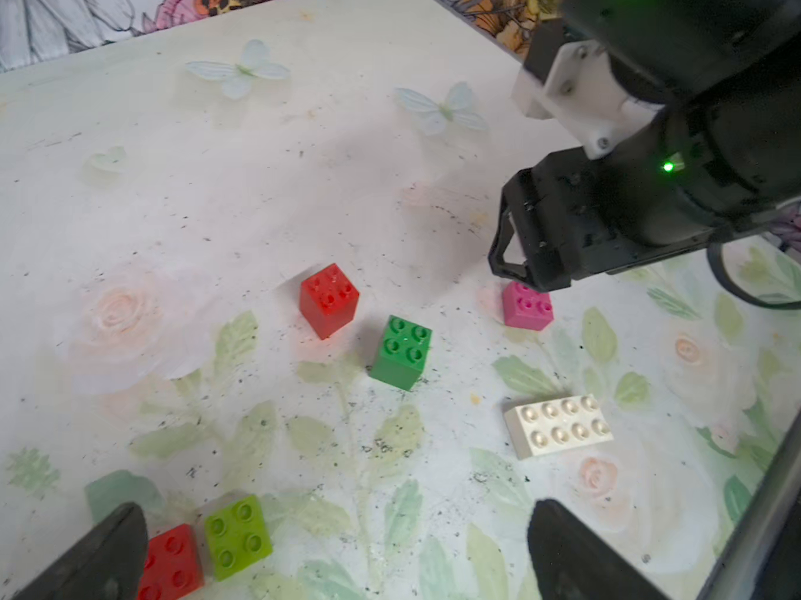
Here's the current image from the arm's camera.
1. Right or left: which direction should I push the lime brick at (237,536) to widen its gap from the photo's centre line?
left
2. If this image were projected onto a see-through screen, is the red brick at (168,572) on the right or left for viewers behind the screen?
right
